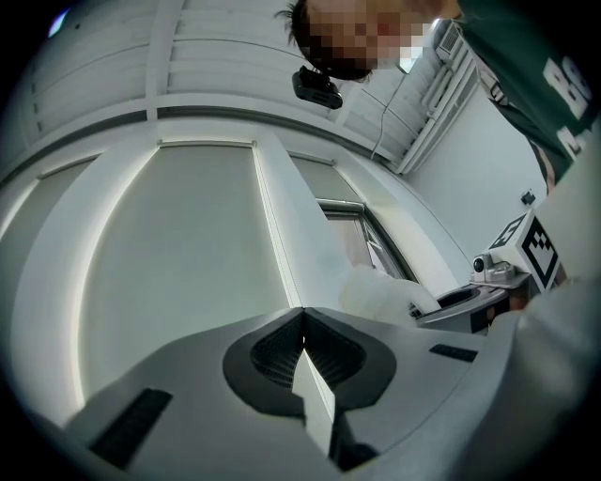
1. what is distance of point 184,175 to the camera
I need it in m. Roughly is fine. Reply in plain English.
The scene depth at point 184,175 is 0.59 meters.
2. Point 428,201 is it farther from camera than point 282,234?
Yes.
3. Report the depth value at point 316,278. I need it in m. Roughly is fine. Reply in plain English.
The distance between the camera and point 316,278 comes out to 0.32 meters.
4. Give the depth of point 272,285 relative to the camera. I need it in m. Roughly is fine. Reply in plain English.
The camera is separated from point 272,285 by 0.44 meters.
5. the depth at point 207,209? I need it in m. Roughly is fine. Reply in plain English.
The depth of point 207,209 is 0.52 meters.
6. Give the 3D distance separating point 428,201 and point 184,175. I need it in m. Roughly is fine. Reply in plain English.
Point 428,201 and point 184,175 are 2.76 meters apart.
